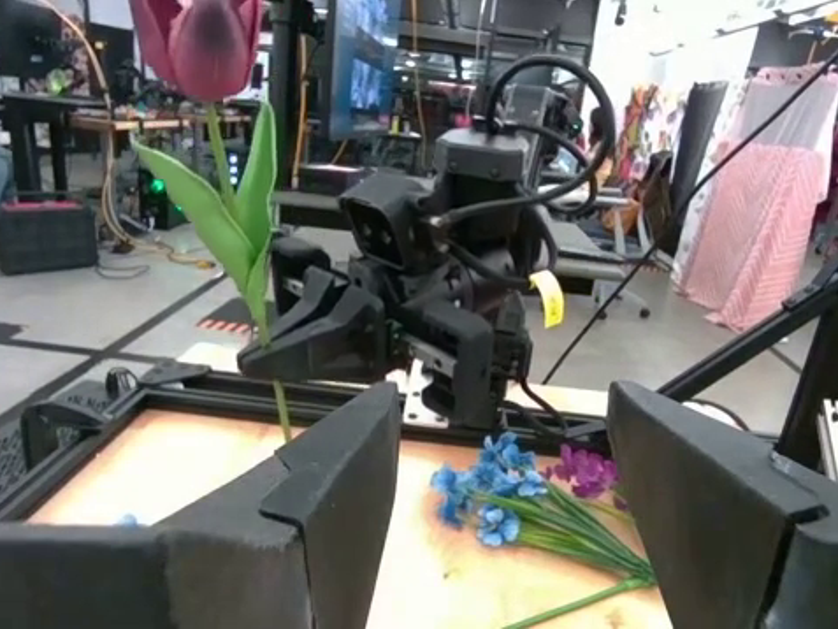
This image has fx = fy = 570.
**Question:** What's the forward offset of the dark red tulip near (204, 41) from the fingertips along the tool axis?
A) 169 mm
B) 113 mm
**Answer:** A

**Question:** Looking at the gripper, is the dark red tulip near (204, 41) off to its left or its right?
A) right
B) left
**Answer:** B

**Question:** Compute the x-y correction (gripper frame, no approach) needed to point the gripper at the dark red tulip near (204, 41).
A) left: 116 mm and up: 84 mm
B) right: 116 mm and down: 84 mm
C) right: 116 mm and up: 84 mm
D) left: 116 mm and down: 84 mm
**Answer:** A

